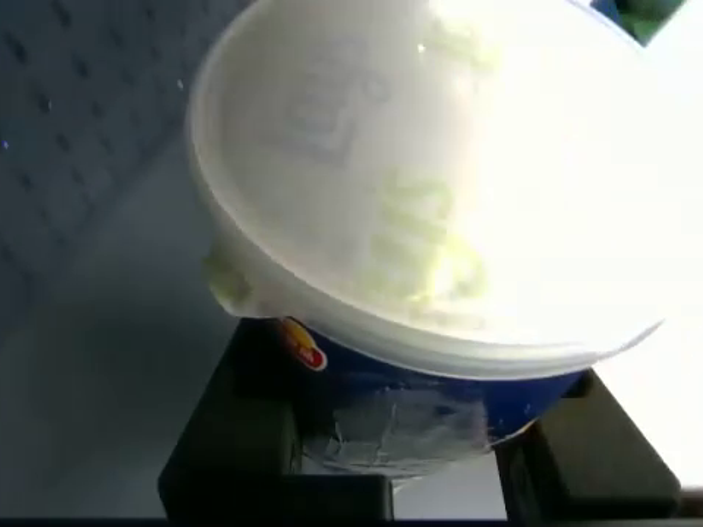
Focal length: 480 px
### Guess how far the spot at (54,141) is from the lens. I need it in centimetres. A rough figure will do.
22

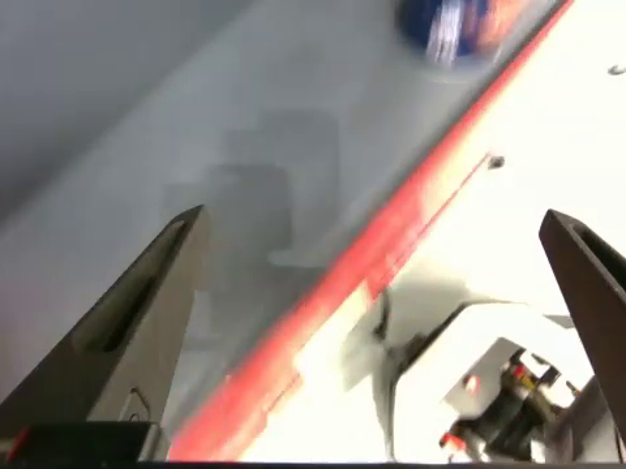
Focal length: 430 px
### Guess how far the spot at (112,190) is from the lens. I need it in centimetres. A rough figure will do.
24

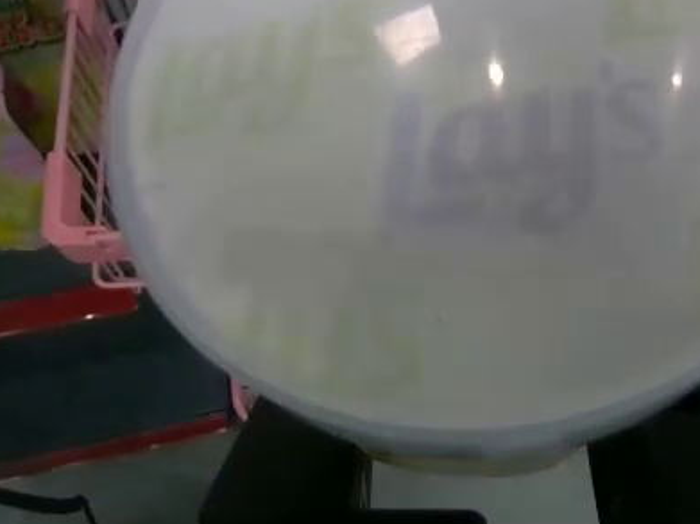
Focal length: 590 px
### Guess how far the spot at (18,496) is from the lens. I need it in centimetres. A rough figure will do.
102

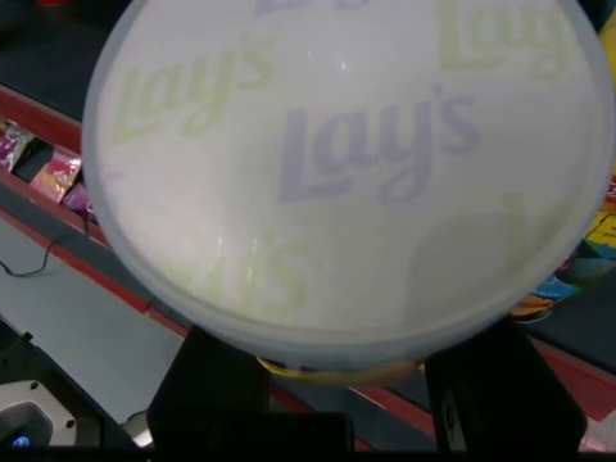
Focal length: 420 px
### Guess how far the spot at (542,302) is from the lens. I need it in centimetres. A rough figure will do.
28

